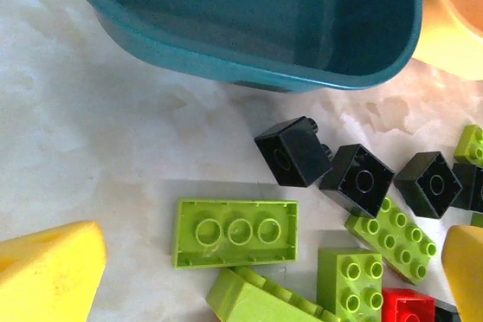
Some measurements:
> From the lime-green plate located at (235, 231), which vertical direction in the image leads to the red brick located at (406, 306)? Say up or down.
down
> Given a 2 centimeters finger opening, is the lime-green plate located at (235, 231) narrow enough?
no
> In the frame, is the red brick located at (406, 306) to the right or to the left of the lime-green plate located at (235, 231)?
right
